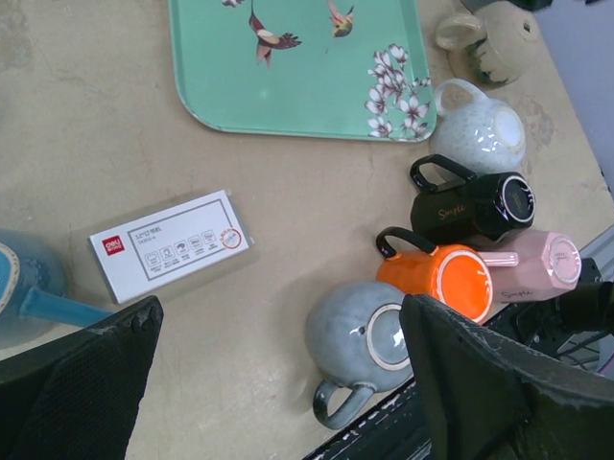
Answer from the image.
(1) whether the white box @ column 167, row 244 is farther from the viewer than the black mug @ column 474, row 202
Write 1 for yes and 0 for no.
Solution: 0
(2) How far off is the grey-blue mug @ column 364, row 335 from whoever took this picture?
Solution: Looks like 326 mm.
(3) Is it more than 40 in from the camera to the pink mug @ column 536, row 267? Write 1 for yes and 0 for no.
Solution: 0
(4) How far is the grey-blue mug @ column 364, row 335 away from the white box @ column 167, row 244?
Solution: Around 171 mm, point to point.
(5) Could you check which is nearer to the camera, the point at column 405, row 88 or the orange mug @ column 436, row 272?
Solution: the orange mug @ column 436, row 272
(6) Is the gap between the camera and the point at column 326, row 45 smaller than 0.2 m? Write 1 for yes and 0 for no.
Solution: 0
